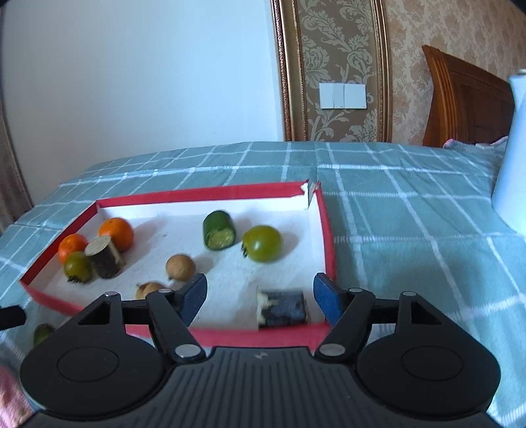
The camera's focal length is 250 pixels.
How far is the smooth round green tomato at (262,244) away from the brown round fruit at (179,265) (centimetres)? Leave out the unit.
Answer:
7.4
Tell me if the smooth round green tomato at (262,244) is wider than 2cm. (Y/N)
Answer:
Y
